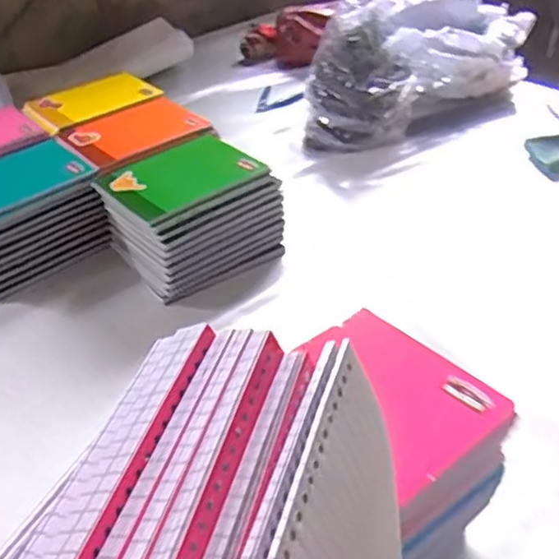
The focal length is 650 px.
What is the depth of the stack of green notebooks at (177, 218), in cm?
92.7
